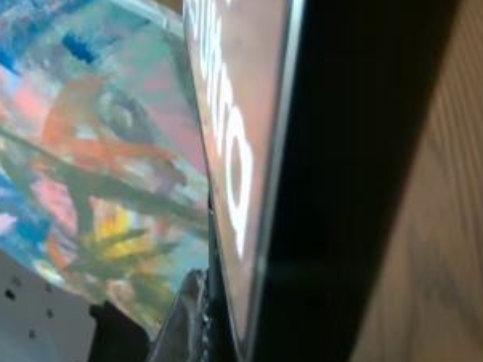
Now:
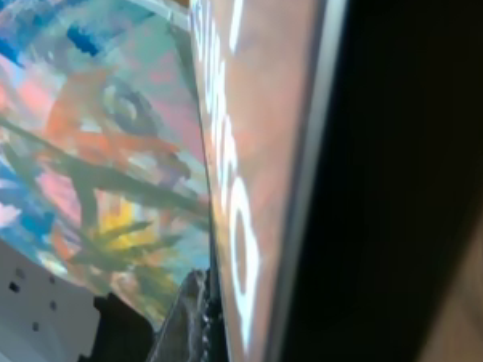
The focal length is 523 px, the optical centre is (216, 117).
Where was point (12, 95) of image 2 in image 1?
[7, 102]
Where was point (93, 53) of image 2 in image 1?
[89, 60]
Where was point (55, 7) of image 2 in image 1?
[51, 14]
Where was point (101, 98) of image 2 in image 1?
[97, 105]
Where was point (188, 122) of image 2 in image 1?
[185, 129]
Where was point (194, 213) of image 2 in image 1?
[191, 221]
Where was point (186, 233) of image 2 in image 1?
[183, 240]
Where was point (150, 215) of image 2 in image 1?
[146, 222]
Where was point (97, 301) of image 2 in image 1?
[93, 310]
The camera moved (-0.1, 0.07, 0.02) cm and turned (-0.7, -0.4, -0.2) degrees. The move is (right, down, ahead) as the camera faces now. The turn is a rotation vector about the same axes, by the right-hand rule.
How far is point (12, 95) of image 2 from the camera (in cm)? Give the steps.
In image 1: (7, 102)
Lens distortion: small
Without the rotation = (7, 102) rotated by (0.7, 0.4, 0.2) degrees = (11, 95)
Disparity in x = 11 - 12 = -1 px, too small to triangulate
Estimated depth ≈ 101.1 cm
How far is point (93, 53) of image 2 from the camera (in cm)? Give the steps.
In image 1: (89, 60)
Lens distortion: small
Without the rotation = (89, 60) rotated by (0.7, 0.4, 0.2) degrees = (93, 53)
Disparity in x = 93 - 93 = 0 px, too small to triangulate
Estimated depth ≈ 91.3 cm
